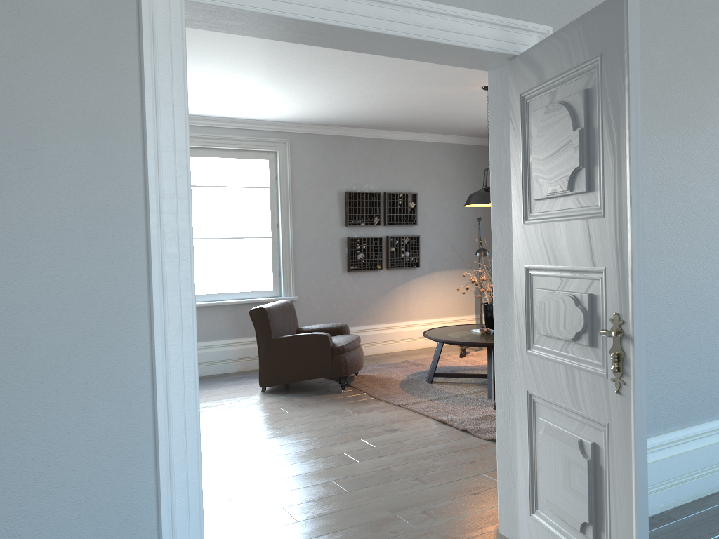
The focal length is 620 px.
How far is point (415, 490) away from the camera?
10.9 ft

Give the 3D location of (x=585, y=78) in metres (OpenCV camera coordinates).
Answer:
(0.77, -0.63, 2.11)

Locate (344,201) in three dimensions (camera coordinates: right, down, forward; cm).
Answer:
(-18, -77, 744)

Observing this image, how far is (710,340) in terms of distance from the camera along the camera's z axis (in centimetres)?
322

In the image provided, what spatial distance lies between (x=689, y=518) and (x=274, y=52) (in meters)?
3.83

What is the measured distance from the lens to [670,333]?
3.06m

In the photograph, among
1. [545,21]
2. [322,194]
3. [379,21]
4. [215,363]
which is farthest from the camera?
[322,194]

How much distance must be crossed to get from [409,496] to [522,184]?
5.72 feet

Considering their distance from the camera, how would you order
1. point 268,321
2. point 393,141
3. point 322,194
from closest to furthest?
point 268,321
point 322,194
point 393,141

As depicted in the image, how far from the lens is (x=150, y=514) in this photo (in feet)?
6.11

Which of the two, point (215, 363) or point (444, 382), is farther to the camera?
point (215, 363)

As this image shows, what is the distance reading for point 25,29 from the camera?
5.54 feet

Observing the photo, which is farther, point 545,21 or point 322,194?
point 322,194

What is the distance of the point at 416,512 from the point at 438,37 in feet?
7.17

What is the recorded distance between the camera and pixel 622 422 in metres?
1.97

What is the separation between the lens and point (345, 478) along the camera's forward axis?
352cm

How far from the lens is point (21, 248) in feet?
5.54

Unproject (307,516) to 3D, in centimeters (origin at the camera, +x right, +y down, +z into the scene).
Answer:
(-25, 123, 304)

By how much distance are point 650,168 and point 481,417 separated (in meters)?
2.31

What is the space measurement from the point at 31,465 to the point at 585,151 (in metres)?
1.95

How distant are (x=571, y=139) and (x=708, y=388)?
1.84 m

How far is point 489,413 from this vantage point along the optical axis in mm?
4776

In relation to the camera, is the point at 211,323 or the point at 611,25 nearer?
the point at 611,25
